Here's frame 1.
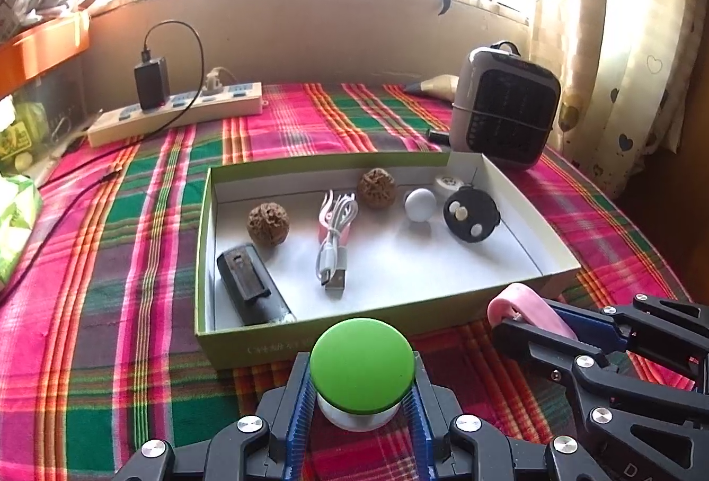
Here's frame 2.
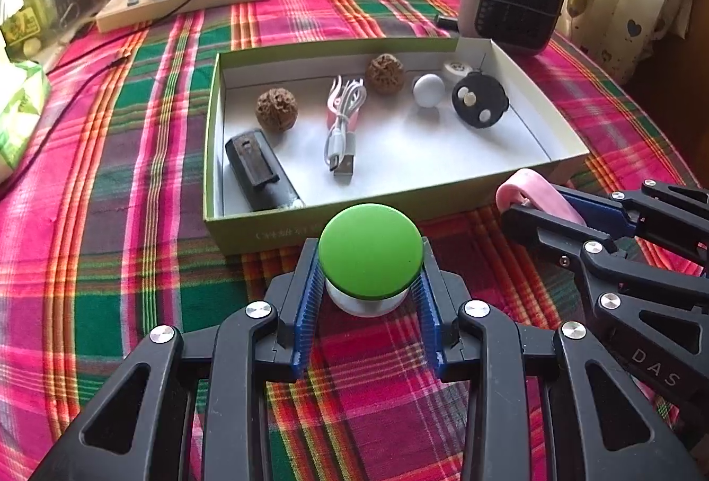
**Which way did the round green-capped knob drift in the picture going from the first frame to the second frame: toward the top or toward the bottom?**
toward the top

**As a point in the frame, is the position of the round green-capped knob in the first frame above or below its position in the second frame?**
below

